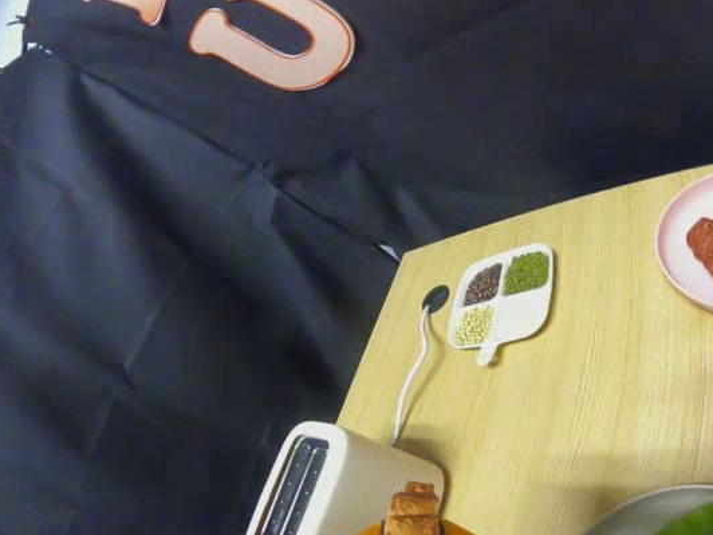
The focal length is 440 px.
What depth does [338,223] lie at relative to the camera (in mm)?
1092

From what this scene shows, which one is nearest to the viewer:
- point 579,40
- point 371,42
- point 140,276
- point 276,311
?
point 579,40

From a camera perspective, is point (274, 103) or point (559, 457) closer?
point (559, 457)

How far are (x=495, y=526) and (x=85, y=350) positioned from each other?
881mm

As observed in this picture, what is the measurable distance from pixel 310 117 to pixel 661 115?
639mm

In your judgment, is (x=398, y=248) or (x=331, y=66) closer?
(x=331, y=66)

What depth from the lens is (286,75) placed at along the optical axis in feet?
2.468

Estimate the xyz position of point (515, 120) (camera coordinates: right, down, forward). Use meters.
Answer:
(0.238, -0.280, 0.635)

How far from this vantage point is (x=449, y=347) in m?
0.584

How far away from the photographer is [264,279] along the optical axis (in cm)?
106.6

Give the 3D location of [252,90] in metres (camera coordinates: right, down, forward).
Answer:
(-0.220, -0.424, 0.825)

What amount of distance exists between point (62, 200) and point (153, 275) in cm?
34.5

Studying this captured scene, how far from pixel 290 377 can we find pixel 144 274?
448mm

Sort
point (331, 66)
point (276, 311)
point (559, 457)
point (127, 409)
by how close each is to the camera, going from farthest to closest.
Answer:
point (276, 311)
point (127, 409)
point (331, 66)
point (559, 457)

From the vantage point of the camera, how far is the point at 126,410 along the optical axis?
0.806 m

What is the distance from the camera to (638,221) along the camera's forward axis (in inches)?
18.28

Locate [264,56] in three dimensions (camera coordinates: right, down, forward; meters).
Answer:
(-0.179, -0.452, 0.716)

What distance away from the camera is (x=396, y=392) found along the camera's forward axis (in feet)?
1.989

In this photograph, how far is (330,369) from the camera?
1102 mm

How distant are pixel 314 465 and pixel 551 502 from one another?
8.92 inches

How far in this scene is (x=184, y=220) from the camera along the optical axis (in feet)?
3.315

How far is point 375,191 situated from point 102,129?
751 millimetres

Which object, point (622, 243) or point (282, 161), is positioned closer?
point (622, 243)
